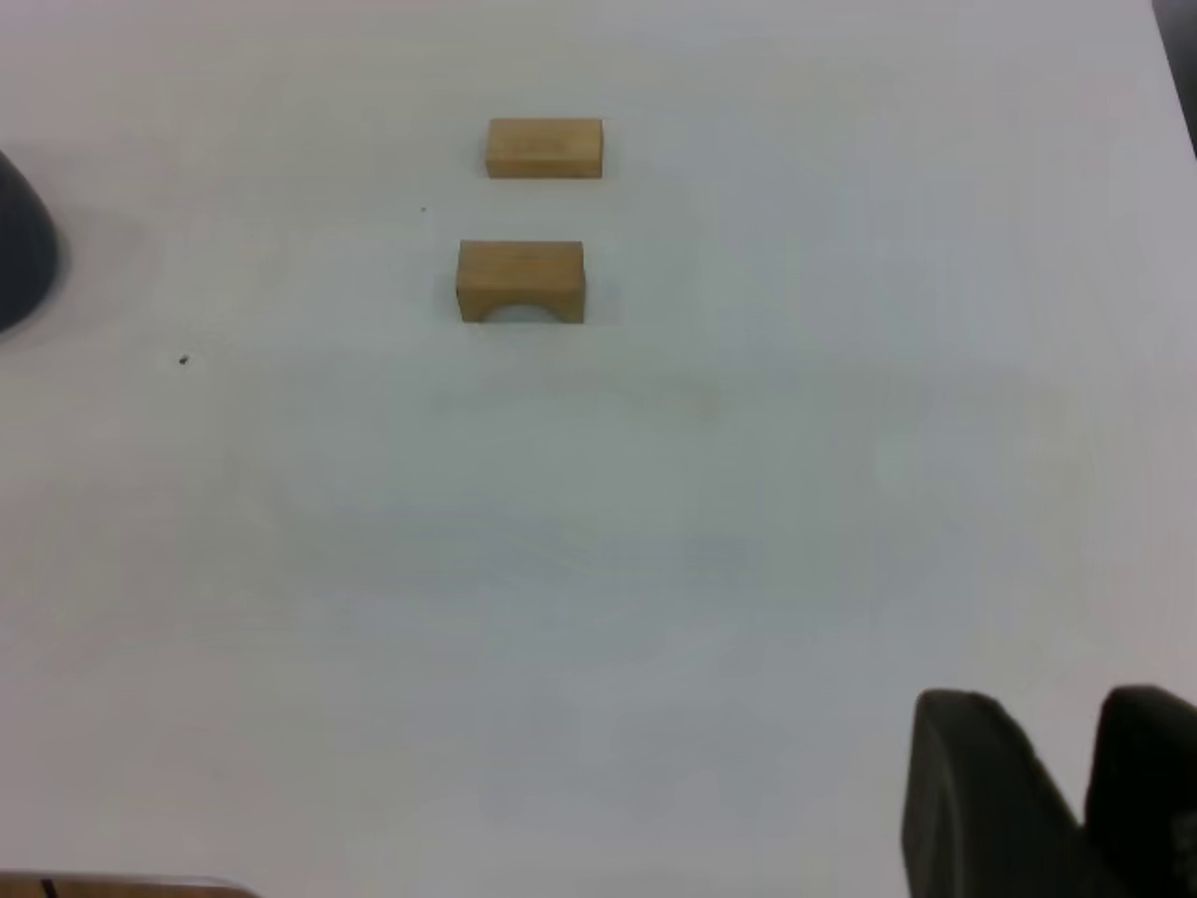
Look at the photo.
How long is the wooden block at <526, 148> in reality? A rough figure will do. 7 cm
